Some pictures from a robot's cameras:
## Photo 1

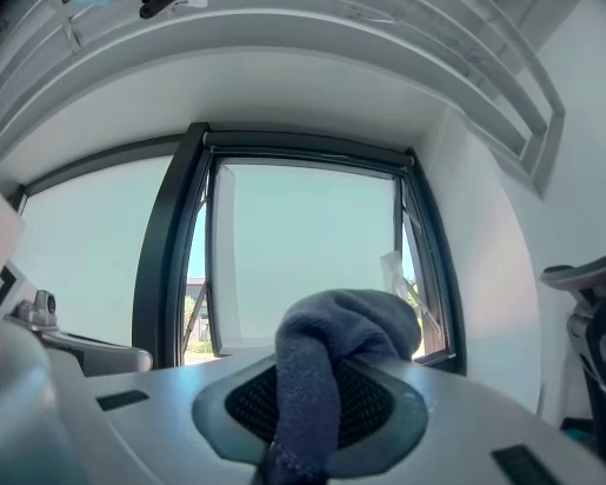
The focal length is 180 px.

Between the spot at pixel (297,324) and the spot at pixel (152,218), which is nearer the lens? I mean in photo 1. the spot at pixel (297,324)
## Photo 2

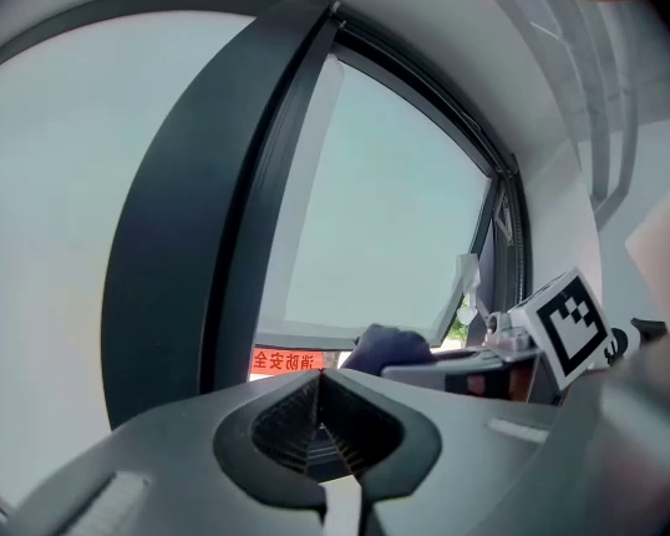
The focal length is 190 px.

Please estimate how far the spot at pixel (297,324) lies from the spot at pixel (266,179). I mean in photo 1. 70.5 centimeters
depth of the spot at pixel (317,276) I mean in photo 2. 47.8 centimeters
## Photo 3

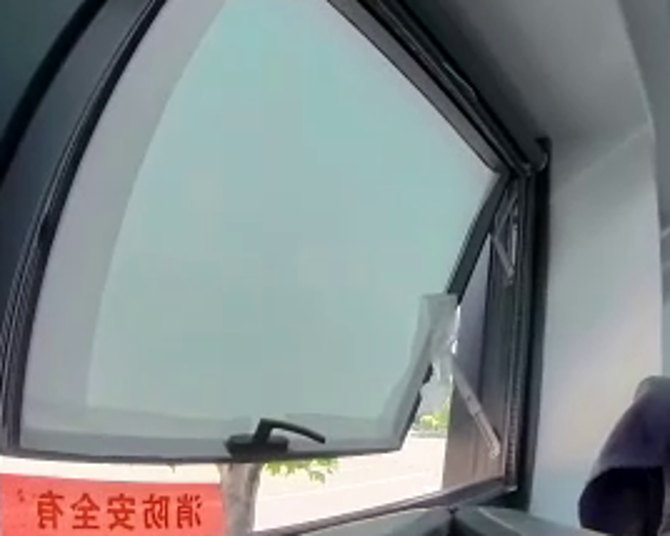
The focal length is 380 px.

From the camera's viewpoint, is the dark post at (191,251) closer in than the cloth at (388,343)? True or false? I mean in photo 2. true
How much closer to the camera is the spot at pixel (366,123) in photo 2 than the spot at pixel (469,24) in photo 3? 23.0 centimeters
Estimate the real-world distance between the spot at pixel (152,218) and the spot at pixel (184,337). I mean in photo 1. 34.2 centimeters
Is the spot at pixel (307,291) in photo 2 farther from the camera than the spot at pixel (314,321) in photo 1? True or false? true
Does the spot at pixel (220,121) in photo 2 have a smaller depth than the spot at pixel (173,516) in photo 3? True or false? true
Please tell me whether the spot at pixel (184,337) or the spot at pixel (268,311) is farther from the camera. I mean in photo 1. the spot at pixel (268,311)
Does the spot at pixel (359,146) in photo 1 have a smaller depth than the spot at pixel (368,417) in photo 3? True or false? true
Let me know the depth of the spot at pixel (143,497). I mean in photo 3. 339.5 centimeters
